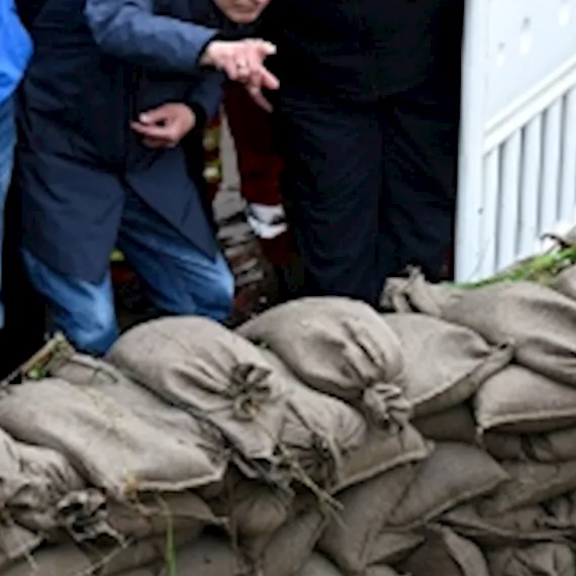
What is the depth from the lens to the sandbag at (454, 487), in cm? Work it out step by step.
Opposite edges: (387, 524), (505, 470)
Actual size across the view ≈ 28.0 cm
Size in the image = √((505 − 387)² + (524 − 470)²) = 130 px
Focal length ≈ 5330 px
Distance = focal length × actual size / size in the image = 5330 × 28.0 / 130 = 1148.0 cm
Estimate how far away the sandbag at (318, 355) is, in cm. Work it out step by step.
Opposite edges: (267, 310), (411, 418)
Actual size across the view ≈ 37.4 cm
Size in the image = √((411 − 267)² + (418 − 310)²) = 180 px
Distance = focal length × actual size / size in the image = 5330 × 37.4 / 180 = 1107.5 cm
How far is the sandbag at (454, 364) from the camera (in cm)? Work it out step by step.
Opposite edges: (382, 315), (509, 360)
Actual size across the view ≈ 29.0 cm
Size in the image = √((509 − 382)² + (360 − 315)²) = 135 px
Distance = focal length × actual size / size in the image = 5330 × 29.0 / 135 = 1145.0 cm
